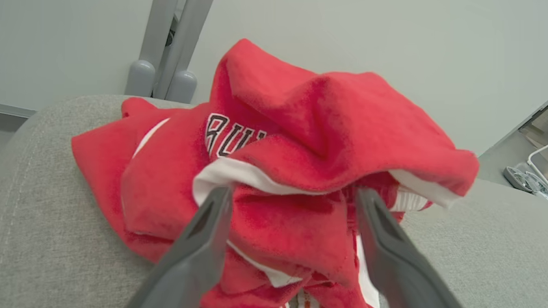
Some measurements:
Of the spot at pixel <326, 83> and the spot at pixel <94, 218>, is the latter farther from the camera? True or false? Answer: True.
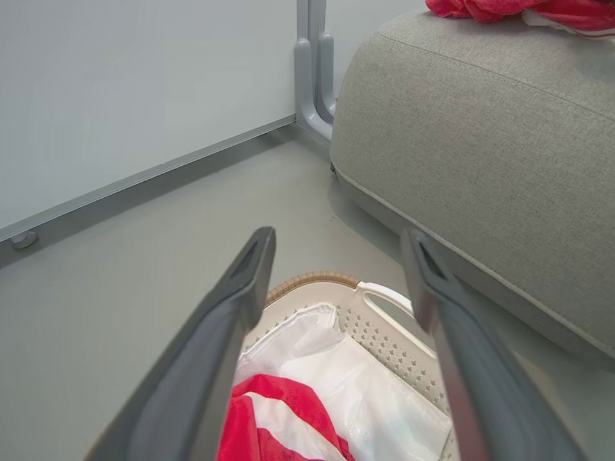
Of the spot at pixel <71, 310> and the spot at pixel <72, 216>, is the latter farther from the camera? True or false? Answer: True.
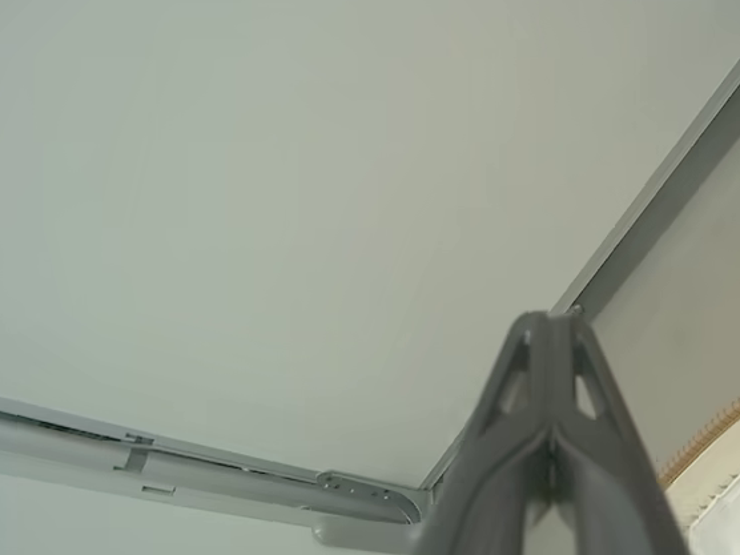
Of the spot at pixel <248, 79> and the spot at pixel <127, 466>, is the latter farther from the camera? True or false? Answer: True.
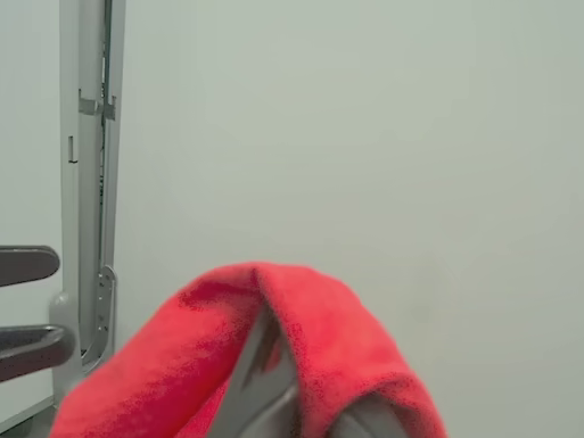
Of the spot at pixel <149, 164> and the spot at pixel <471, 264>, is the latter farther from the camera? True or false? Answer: False.
